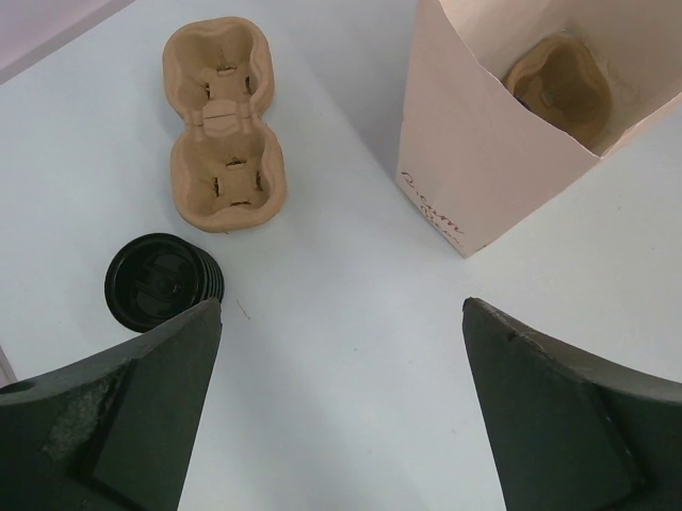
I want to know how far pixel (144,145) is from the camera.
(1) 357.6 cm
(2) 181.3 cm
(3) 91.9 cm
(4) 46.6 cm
(4) 46.6 cm
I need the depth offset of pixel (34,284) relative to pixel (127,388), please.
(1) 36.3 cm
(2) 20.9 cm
(1) 36.3 cm
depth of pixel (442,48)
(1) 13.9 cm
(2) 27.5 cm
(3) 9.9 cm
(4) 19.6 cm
(4) 19.6 cm
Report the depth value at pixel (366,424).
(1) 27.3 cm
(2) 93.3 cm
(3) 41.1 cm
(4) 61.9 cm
(3) 41.1 cm
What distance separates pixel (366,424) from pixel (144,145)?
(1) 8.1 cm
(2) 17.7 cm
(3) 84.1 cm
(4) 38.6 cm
(4) 38.6 cm
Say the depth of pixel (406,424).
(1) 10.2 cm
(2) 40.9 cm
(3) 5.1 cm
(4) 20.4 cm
(2) 40.9 cm
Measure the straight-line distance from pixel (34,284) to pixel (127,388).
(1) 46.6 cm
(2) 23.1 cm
(1) 46.6 cm
